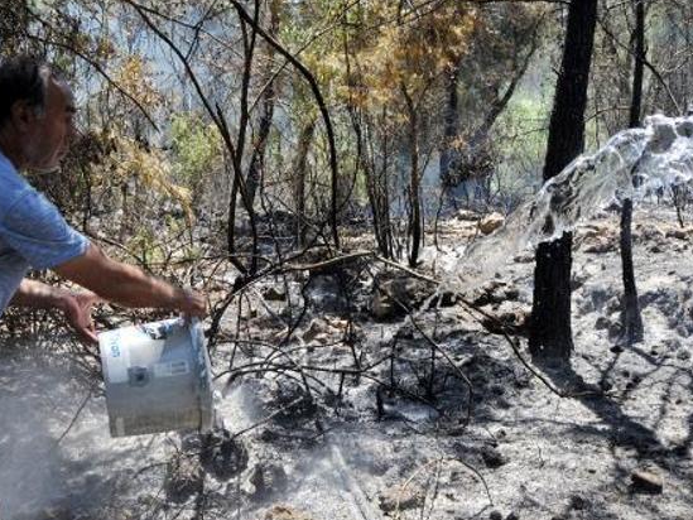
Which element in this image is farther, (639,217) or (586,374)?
(639,217)

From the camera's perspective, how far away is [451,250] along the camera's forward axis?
37.4ft

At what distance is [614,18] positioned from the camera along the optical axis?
13.6 meters

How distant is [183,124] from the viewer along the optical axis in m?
12.6

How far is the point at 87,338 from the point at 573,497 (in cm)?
253

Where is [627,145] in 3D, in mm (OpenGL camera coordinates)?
(2084, 846, -6526)

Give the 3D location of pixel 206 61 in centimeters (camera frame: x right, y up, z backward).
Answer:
(-122, 174, -768)

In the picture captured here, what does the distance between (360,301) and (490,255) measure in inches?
54.7

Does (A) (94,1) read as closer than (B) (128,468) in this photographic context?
No

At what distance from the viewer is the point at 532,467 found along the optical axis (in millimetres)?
4548

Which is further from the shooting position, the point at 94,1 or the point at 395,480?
the point at 94,1

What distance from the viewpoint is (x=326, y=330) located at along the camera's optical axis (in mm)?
7304

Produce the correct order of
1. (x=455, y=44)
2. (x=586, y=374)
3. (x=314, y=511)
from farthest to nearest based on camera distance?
(x=455, y=44)
(x=586, y=374)
(x=314, y=511)

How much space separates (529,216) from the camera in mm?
7492

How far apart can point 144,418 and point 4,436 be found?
93.1 inches

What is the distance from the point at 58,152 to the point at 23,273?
1.14 ft

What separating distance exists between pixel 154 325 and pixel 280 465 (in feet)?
5.97

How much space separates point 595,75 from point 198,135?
609 centimetres

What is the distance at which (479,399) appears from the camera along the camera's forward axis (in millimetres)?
5801

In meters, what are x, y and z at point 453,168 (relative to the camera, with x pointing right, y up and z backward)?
(1.84, 1.57, -15.13)

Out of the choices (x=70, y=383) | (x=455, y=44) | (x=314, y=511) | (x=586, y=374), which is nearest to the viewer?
(x=314, y=511)

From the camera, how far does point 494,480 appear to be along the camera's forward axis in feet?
14.4

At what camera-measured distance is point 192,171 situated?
13238 millimetres
